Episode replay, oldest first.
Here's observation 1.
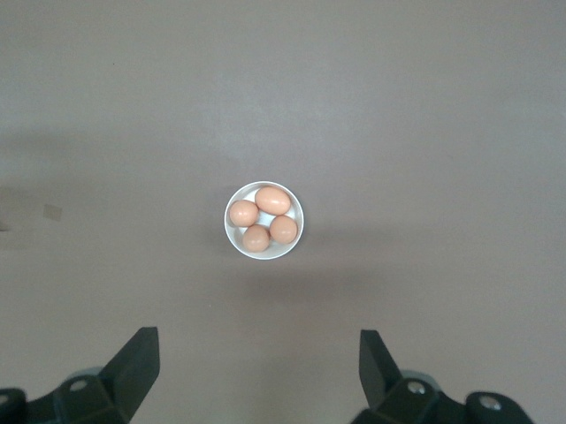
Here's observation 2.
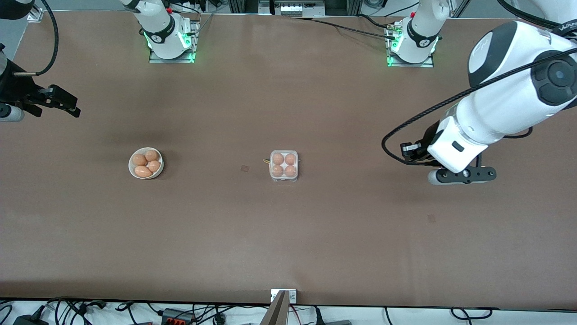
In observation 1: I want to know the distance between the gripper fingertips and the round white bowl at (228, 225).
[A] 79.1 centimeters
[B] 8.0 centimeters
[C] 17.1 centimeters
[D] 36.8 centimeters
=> D
